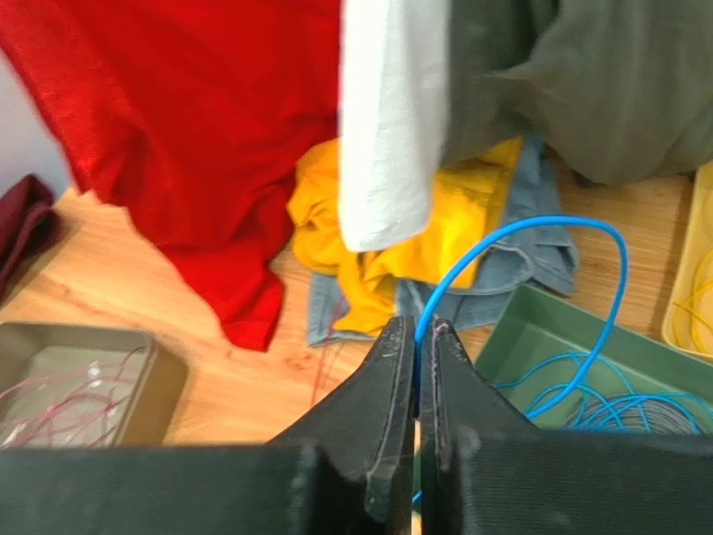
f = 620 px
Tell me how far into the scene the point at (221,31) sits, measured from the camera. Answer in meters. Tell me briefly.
The point at (221,31) appears at a camera distance of 0.496 m.
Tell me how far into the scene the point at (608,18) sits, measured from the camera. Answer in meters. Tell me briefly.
The point at (608,18) appears at a camera distance of 0.251 m.
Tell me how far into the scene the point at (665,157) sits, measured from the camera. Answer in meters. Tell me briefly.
The point at (665,157) appears at a camera distance of 0.432 m.
